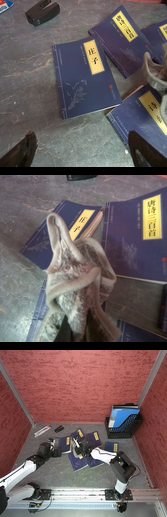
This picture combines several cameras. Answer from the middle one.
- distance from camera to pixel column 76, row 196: 0.288 meters
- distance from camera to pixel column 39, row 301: 0.189 meters
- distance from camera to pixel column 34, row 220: 0.265 meters
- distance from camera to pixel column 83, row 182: 0.306 meters
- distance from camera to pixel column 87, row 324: 0.069 meters
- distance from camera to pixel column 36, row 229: 0.255 meters
